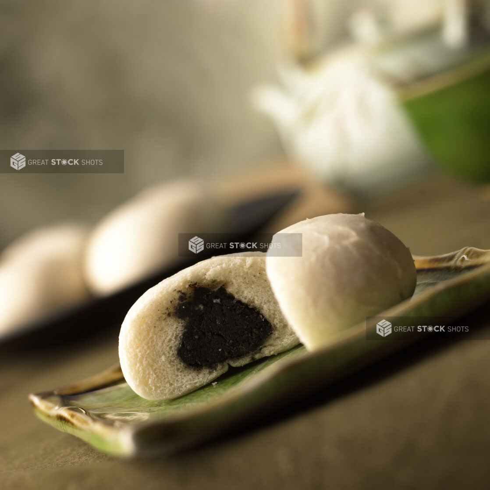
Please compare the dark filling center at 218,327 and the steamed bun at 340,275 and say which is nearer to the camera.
the steamed bun
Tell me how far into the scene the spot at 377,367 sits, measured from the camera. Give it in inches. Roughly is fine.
9 in
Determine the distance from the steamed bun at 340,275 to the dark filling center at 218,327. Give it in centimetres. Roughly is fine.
6 cm
